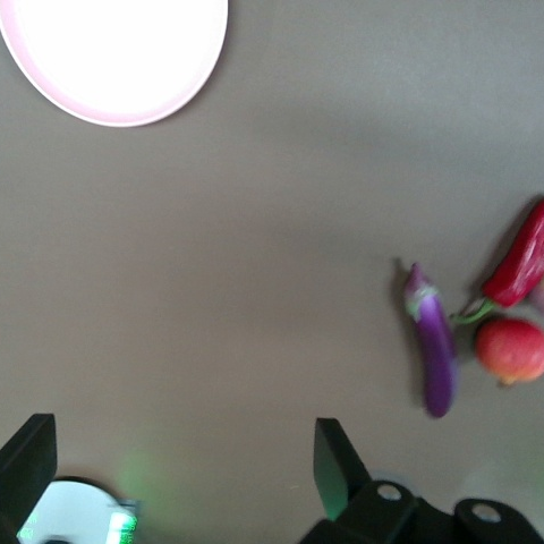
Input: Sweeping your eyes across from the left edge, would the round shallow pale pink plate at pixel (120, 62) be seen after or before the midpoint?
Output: Before
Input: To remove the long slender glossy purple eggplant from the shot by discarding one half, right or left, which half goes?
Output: Right
